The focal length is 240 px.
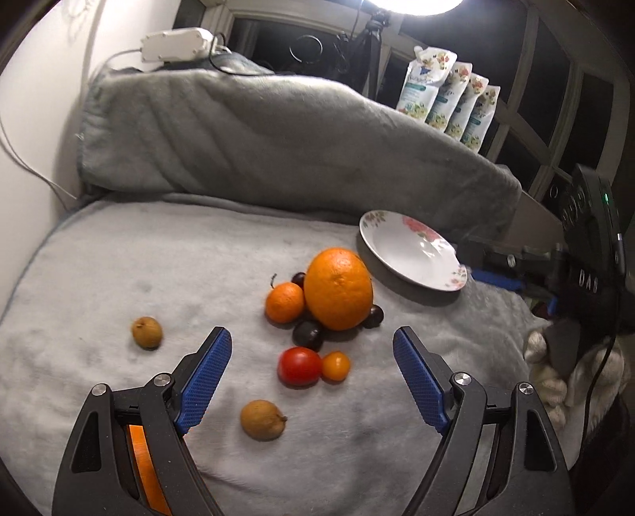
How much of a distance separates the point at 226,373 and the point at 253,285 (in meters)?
0.097

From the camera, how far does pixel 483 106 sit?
420 mm

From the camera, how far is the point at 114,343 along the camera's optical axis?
5.63 inches

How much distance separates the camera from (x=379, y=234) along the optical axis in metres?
0.360

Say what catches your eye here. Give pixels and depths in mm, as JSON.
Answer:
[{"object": "small tangerine", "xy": [285, 303], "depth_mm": 198}, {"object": "small orange tomato", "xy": [336, 364], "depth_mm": 174}, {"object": "large orange", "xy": [339, 287], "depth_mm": 186}, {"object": "empty floral plate", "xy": [412, 250], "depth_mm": 364}, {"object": "red tomato", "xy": [298, 364], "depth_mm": 161}, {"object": "grey blanket-covered backrest", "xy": [278, 139], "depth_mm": 277}]

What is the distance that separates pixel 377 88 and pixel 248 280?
1.084 meters

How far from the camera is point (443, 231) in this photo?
427 mm

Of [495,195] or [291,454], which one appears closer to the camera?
[291,454]

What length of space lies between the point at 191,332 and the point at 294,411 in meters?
0.105

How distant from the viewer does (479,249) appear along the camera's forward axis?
0.125 metres

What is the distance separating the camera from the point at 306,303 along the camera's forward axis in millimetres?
203

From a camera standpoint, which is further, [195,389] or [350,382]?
[350,382]

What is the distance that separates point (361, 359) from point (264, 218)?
0.228m

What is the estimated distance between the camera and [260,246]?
0.287 m

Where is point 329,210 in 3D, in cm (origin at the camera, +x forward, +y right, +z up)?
(36.8, 2.6, 8.3)

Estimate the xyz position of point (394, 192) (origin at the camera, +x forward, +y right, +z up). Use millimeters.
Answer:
(355, 128, 112)

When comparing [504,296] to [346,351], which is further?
[504,296]

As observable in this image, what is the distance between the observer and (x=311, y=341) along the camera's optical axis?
190 mm
